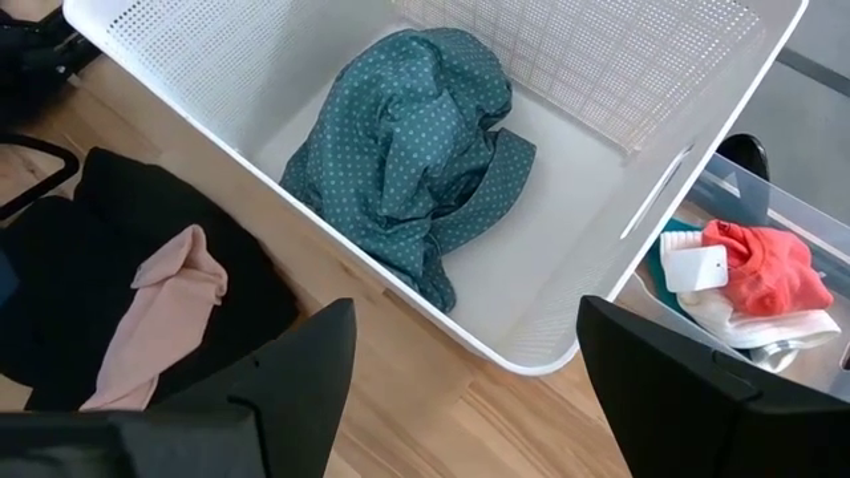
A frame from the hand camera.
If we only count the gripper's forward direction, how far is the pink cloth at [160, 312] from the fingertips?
approx. 21.5 cm
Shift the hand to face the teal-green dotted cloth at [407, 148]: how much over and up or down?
3.2 cm left, 0.4 cm up
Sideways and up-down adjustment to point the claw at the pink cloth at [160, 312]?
23.9 cm left, 12.8 cm down
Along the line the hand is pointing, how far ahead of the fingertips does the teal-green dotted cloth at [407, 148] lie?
approx. 23.8 cm
